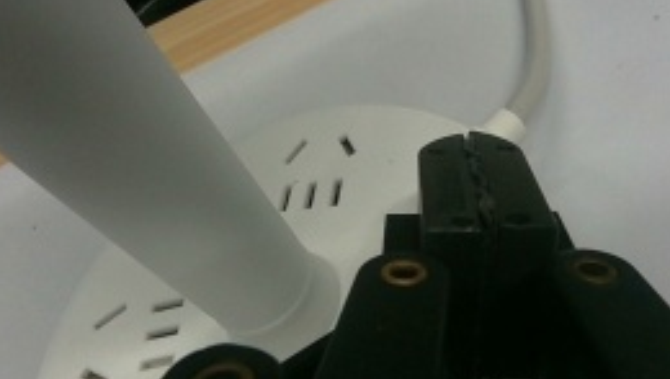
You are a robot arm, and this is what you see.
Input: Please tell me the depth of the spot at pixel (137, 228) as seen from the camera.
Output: About 0.084 m.
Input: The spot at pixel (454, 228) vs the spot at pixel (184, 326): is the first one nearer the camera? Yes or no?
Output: Yes.
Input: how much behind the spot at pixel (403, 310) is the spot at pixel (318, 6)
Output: About 0.173 m.
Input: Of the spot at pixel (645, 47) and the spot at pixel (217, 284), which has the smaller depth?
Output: The spot at pixel (217, 284).
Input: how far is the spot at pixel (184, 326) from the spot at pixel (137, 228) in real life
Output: About 0.045 m.
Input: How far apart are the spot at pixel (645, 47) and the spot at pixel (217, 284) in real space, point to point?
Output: About 0.144 m.
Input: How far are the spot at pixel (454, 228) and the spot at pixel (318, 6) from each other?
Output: About 0.183 m.
